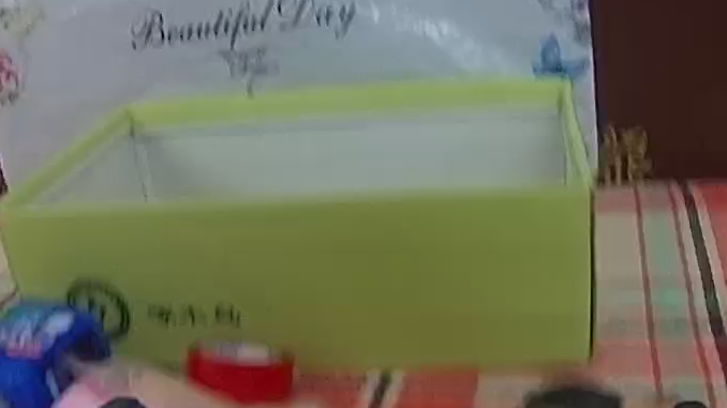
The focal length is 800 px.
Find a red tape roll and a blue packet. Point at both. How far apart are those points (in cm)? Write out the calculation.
Red tape roll: at (250, 375), depth: about 31.6 cm
Blue packet: at (17, 360), depth: about 29.1 cm
Gap across the image: about 9.3 cm
Depth gap = 31.6 - 29.1 = 2.5 cm
Total distance = sqrt(gap across the image^2 + depth gap^2) = sqrt(9.3^2 + 2.5^2) = 9.6 cm
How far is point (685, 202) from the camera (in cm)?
47.8
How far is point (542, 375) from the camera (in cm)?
33.9
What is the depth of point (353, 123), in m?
0.466
